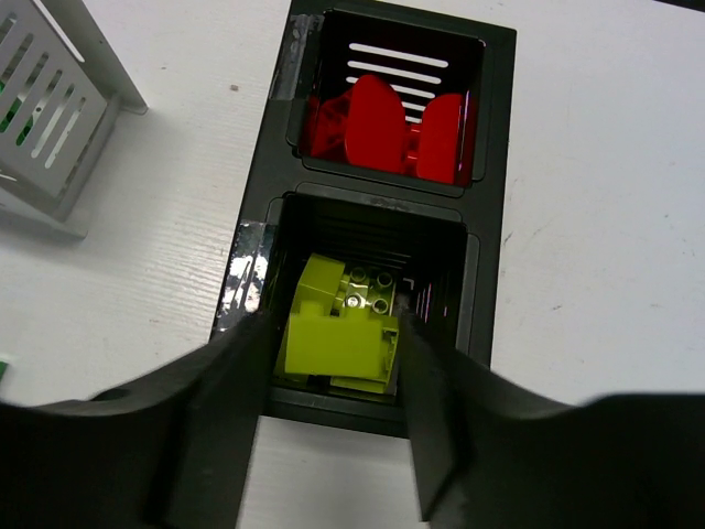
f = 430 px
### Estimate the left/right move needed to align the gripper with the black container at (434, 231). No need to be exact. Reply in plain English.
42 mm right or so.

### How much more forward travel do the fingers need to be level with the black container at (434, 231)? No need to be exact. Reply in plain English.
52 mm ahead.

